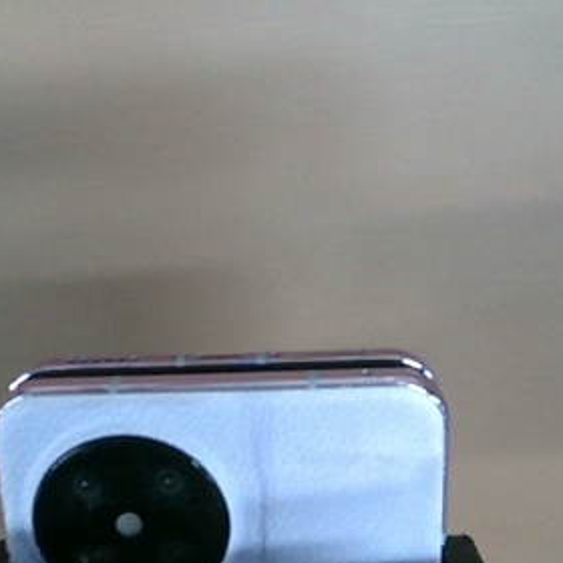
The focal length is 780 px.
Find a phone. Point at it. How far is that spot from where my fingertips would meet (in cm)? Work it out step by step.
Where the fingertips would meet: at (235, 557), depth ≈ 16.4 cm
Phone: at (226, 543), depth ≈ 13.4 cm
Ahead = object depth - fingertip depth = 13.4 - 16.4 = -3.0 cm
Right of the fingertips ≈ 0.0 cm
Down from the fingertips ≈ -1.3 cm
Distance = √(ahead² + right² + down²) = √((-3.0)² + 0.0² + (-1.3)²) = 3.3 cm
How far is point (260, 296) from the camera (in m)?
0.253
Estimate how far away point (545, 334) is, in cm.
26.1
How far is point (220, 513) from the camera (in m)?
0.133
